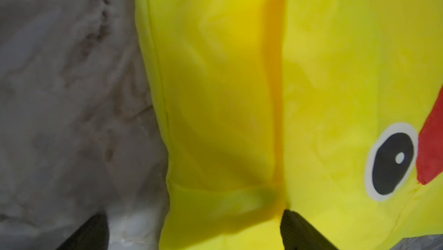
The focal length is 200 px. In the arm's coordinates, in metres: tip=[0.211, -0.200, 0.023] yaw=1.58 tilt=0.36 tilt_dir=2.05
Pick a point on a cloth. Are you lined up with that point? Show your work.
Cloth: pixel (222, 76)
Spot straight below the gripper: (196, 222)
Gap right in the image ≈ 0.009 m
Gap up in the image ≈ 0.065 m
Image right, in the arm's axes = (cos(yaw), sin(yaw)) = (cos(1.58), sin(1.58)) = (-0.009, 1.000)
Image up, in the arm's axes = (-sin(yaw), cos(yaw)) = (-1.000, -0.009)
Move = gap right · image right + gap up · image up = 0.009 · (-0.009, 1.000) + 0.065 · (-1.000, -0.009) = (-0.065, 0.008) m
Goal = tip + move = (0.211, -0.200) + (-0.065, 0.008) = (0.146, -0.192) m
Distance to move = √((-0.065)² + 0.008²) = 0.065 m
Lined up (within 0.02 m)? 0.065 ≥ 0.02, so no
